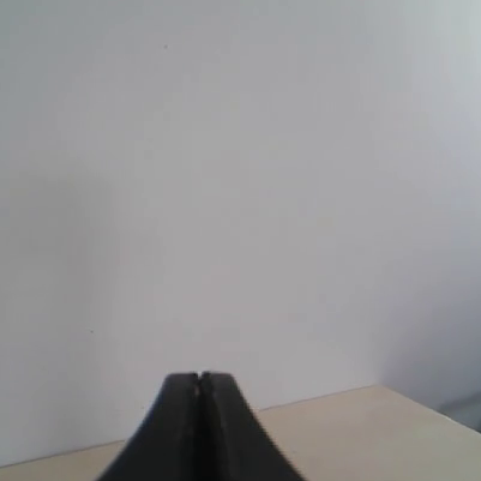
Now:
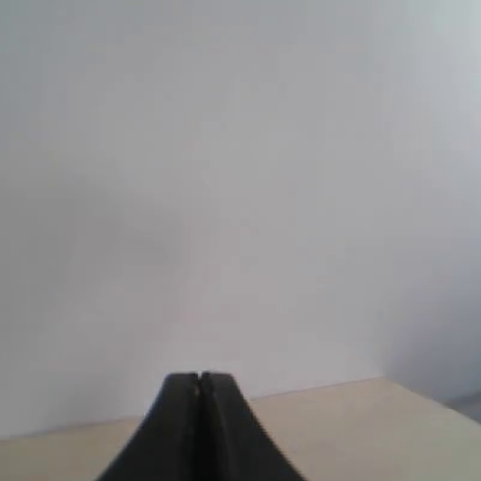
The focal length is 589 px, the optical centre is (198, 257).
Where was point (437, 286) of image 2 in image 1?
[431, 291]
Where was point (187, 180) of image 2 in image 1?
[176, 196]
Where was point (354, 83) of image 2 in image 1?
[342, 92]
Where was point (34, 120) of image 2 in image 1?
[18, 143]
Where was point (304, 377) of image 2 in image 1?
[299, 387]
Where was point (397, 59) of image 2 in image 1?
[385, 67]
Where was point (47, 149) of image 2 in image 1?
[32, 171]
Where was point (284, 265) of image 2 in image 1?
[277, 277]
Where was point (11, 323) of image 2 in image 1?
[0, 347]
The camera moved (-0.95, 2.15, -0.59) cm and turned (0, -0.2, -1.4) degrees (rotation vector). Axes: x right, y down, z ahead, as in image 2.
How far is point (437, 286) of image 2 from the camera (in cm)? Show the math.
Match in image 1: (431, 291)
Lens distortion: small
With the camera's turn undone = (431, 291) rotated by (0, 0.2, 1.4) degrees = (432, 297)
Shift in y = 297 − 286 = 11 px
Pixels from centre = 297 − 257 = 40 px
Depth = (focal length × move down − pixels from centre × move ahead) / shift = (589 × 2.15 − 40 × (-0.59)) / 11 = (1266.35 − (-23.6)) / 11 = 1289.95 / 11 = 117.3 cm
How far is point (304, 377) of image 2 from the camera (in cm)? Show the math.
Match in image 1: (299, 387)
Lens distortion: small
With the camera's turn undone = (299, 387) rotated by (0, 0.2, 1.4) degrees = (298, 390)
Shift in y = 390 − 377 = 13 px
Pixels from centre = 390 − 257 = 133 px
Depth = (focal length × move down − pixels from centre × move ahead) / shift = (589 × 2.15 − 133 × (-0.59)) / 13 = (1266.35 − (-78.47)) / 13 = 1344.82 / 13 = 103.4 cm
